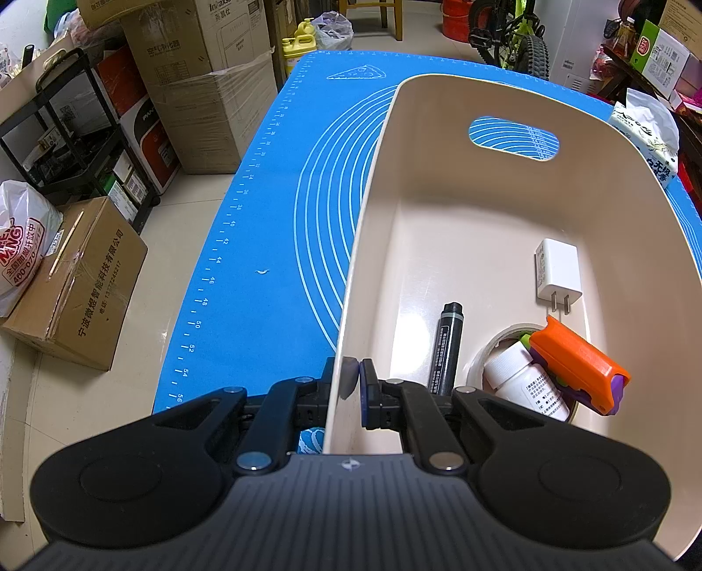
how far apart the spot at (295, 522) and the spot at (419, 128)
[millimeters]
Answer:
248
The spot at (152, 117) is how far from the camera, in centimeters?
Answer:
76.7
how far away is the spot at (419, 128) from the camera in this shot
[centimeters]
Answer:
22.3
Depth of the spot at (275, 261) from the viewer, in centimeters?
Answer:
25.8
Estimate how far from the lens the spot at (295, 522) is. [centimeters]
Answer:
4.2
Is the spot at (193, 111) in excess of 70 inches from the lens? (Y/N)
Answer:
N
